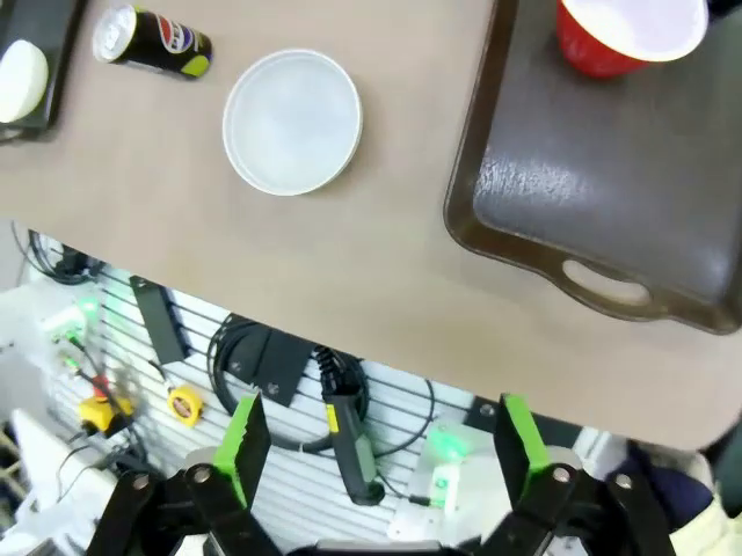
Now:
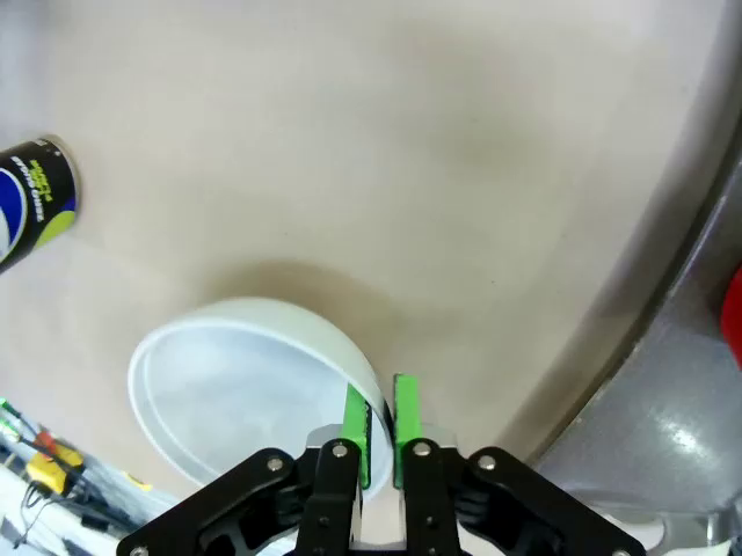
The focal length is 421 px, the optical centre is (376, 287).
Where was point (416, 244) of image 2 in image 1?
[376, 43]
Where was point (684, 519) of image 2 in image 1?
[671, 292]
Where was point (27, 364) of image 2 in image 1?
[131, 199]
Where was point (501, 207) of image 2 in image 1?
[412, 20]
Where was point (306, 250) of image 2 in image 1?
[326, 56]
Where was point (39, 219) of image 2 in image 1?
[194, 50]
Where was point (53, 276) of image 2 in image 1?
[180, 112]
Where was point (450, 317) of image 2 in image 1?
[399, 77]
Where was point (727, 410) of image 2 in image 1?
[628, 136]
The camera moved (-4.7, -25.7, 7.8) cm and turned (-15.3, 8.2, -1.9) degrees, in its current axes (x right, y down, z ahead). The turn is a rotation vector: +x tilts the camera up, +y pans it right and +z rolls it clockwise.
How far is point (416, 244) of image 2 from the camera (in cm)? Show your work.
In image 1: (376, 43)
Lens distortion: too large to triangulate
Depth by eye ~ 16.2 cm
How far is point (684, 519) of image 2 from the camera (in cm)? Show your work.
In image 1: (671, 292)
Lens distortion: too large to triangulate
Depth by eye ~ 23.7 cm
